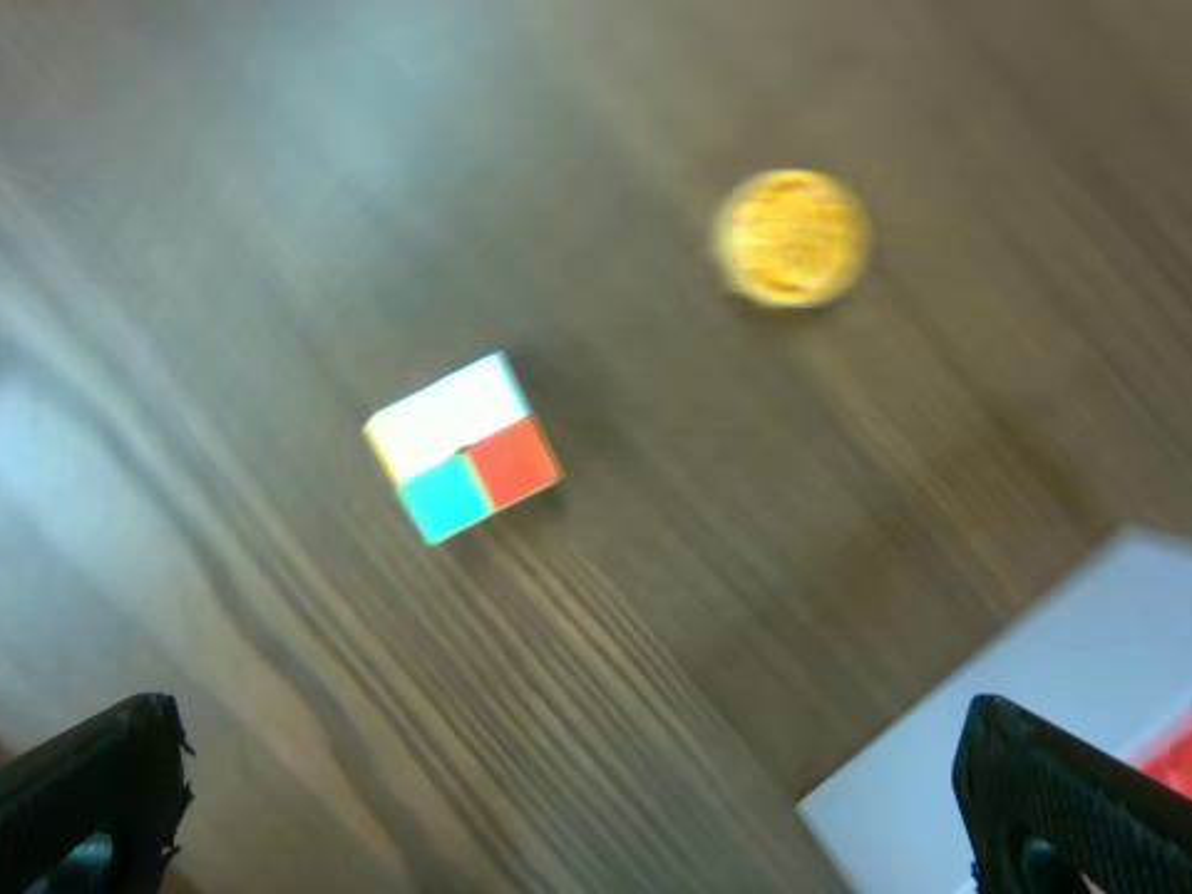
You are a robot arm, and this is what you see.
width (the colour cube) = 5 cm
